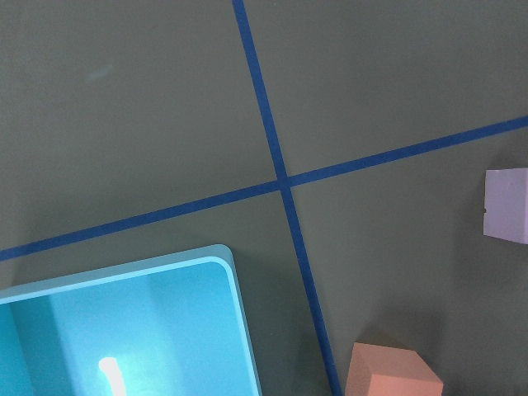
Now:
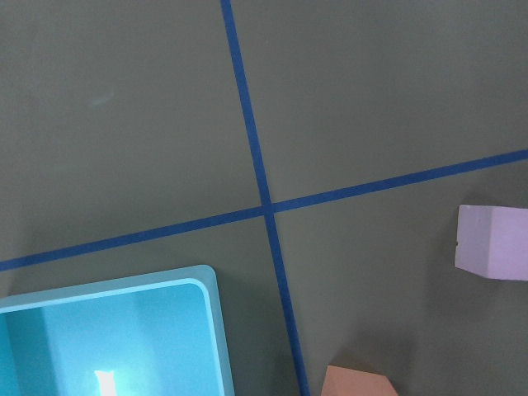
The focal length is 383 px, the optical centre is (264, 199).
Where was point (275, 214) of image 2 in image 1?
[292, 188]
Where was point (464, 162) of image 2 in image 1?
[489, 123]
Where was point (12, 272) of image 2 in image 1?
[16, 262]
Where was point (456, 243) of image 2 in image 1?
[484, 210]
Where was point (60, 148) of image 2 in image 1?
[59, 126]
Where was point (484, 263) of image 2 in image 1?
[519, 229]
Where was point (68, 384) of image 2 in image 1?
[83, 375]
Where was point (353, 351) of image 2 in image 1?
[379, 327]
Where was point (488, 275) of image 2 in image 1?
[525, 241]
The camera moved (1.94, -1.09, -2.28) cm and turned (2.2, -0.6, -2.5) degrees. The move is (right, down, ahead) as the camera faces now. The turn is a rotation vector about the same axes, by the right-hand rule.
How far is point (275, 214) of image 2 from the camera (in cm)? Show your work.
Match in image 1: (292, 188)
Lens distortion: small
Without the rotation = (292, 188) rotated by (-2.2, 0.6, 2.5) degrees = (296, 204)
Disparity in x = 296 - 275 = 21 px
Pixels from centre = 296 - 264 = 32 px
Depth = (focal length * move right - pixels from centre * move ahead) / disparity = (383 * 1.94 - 32 * (-2.28)) / 21 = (743.02 - (-72.96)) / 21 = 815.98 / 21 = 38.9 cm
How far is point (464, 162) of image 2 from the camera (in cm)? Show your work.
Match in image 1: (489, 123)
Lens distortion: small
Without the rotation = (489, 123) rotated by (-2.2, 0.6, 2.5) degrees = (496, 148)
Disparity in x = 496 - 464 = 32 px
Pixels from centre = 496 - 264 = 232 px
Depth = (focal length * move right - pixels from centre * move ahead) / disparity = (383 * 1.94 - 232 * (-2.28)) / 32 = (743.02 - (-528.96)) / 32 = 1271.98 / 32 = 39.7 cm
